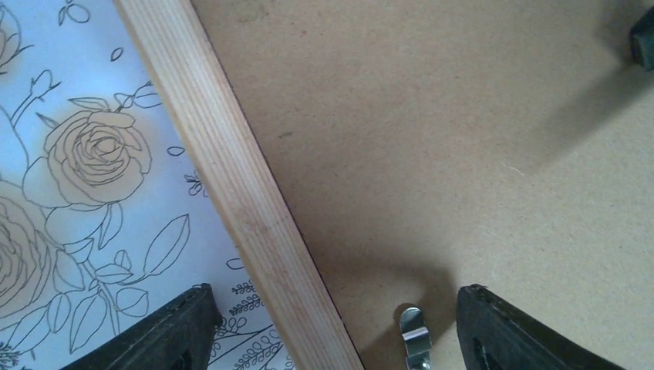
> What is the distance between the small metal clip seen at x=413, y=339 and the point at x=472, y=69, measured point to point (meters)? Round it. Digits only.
0.08
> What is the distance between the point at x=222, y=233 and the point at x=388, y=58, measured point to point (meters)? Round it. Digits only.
0.07
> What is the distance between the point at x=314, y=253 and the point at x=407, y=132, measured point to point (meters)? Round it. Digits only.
0.04
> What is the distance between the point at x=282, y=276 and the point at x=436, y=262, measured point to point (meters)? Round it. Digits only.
0.05
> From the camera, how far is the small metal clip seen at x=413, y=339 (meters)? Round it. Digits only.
0.10
